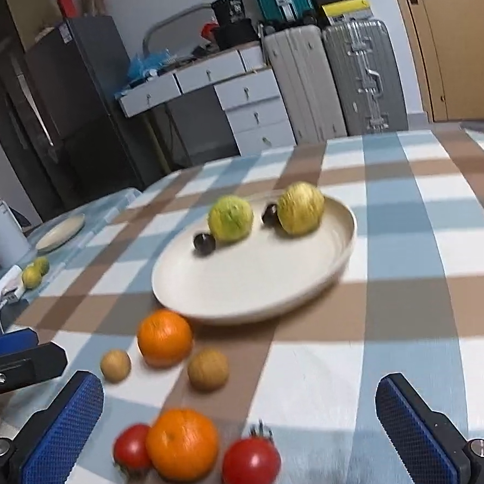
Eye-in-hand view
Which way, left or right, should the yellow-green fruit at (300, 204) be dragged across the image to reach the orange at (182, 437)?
left

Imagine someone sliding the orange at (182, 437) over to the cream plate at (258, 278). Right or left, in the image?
right

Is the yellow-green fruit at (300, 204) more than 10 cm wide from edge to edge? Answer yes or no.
no

